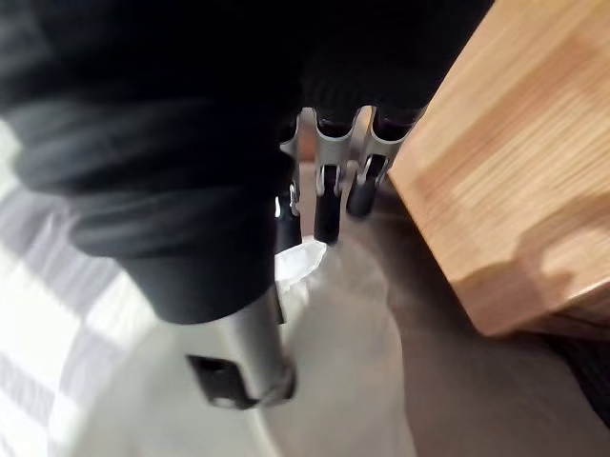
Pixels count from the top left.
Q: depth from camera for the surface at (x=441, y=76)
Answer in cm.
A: 7.1 cm, roughly.
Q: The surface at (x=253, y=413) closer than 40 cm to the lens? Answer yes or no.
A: Yes
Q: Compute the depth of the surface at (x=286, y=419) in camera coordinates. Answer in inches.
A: 6.8 in.
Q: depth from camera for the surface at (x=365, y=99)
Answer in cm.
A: Around 7.5 cm.
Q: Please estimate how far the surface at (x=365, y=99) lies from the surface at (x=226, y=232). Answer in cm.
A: Close to 5.2 cm.
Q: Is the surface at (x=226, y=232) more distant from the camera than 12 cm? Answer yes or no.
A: No
